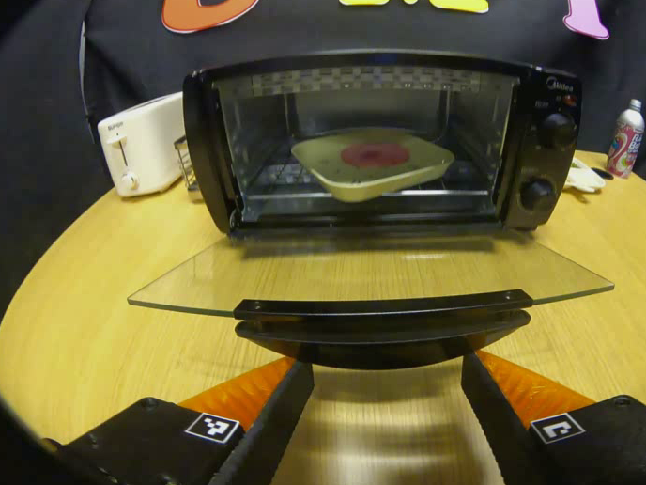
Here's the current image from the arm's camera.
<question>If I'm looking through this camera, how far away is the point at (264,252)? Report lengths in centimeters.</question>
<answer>28.8 centimeters</answer>
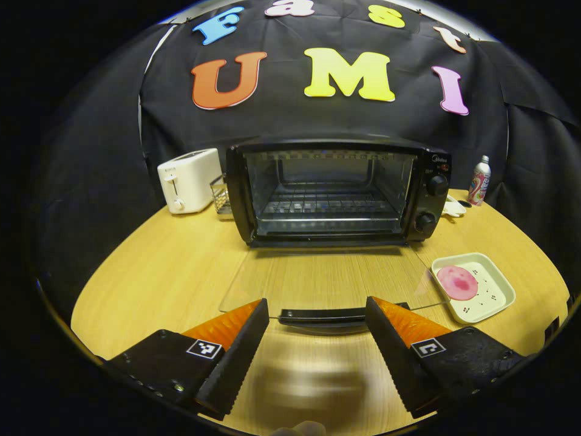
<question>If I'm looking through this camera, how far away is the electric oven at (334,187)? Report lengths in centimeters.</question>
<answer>44.3 centimeters</answer>
